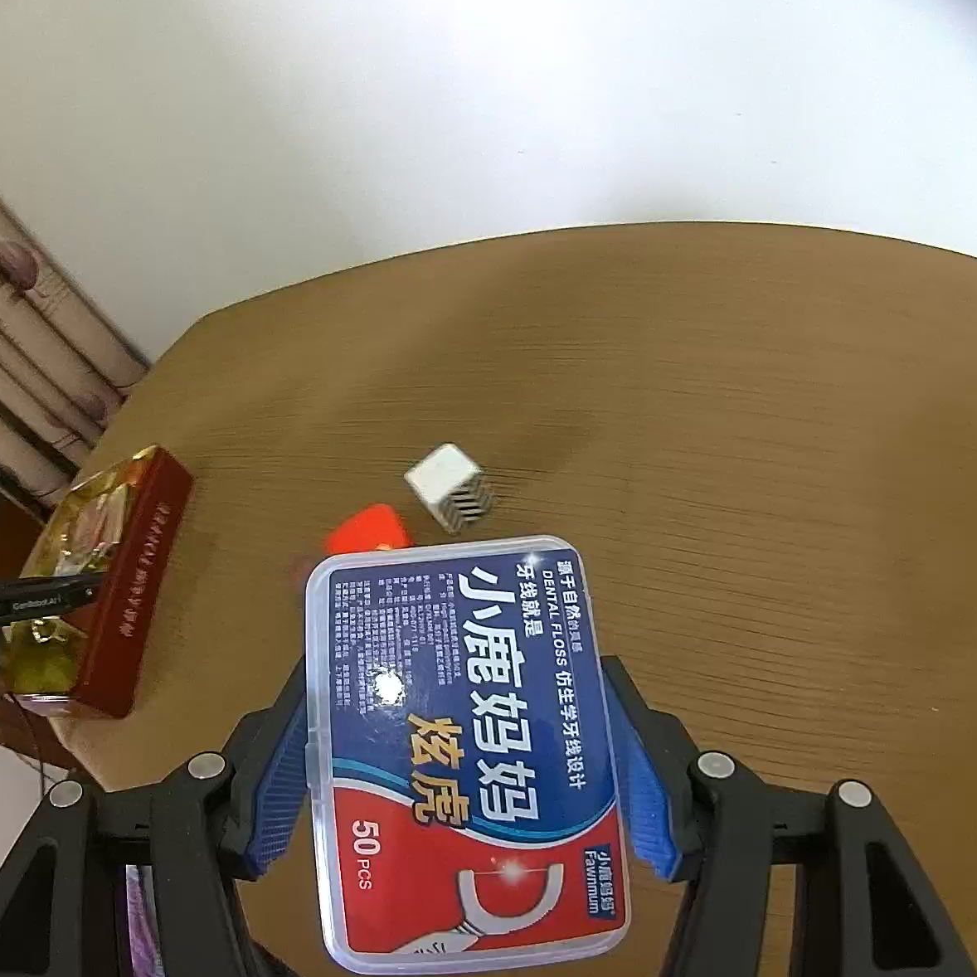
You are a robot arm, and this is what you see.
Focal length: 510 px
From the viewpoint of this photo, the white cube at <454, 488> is 24.7 cm away.
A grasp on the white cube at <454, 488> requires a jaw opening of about 3.2 cm.
